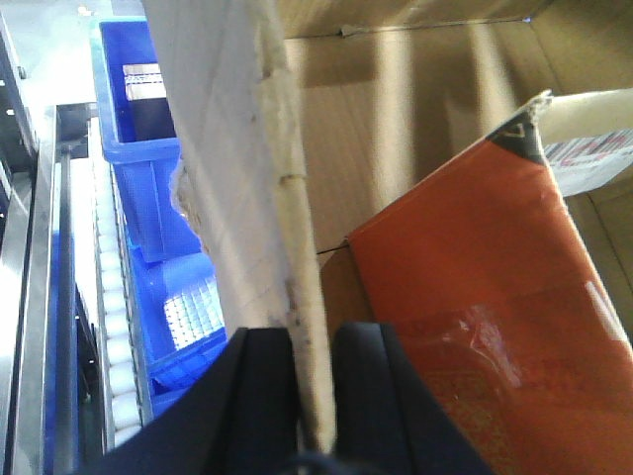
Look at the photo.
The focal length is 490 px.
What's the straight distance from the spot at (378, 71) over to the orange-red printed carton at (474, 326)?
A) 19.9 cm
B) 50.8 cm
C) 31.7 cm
A)
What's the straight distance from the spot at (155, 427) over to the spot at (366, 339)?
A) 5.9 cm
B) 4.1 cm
B)
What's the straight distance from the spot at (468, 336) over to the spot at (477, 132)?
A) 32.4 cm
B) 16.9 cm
B)
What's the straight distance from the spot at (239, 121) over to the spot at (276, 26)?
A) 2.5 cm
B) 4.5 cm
A)
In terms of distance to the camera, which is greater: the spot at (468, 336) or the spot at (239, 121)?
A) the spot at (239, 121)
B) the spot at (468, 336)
B)
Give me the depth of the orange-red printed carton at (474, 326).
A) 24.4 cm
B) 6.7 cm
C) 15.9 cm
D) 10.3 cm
A)
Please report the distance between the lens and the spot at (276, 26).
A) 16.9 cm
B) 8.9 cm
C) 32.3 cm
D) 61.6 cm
B)
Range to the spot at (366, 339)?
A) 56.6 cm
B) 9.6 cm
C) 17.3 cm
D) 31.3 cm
B)
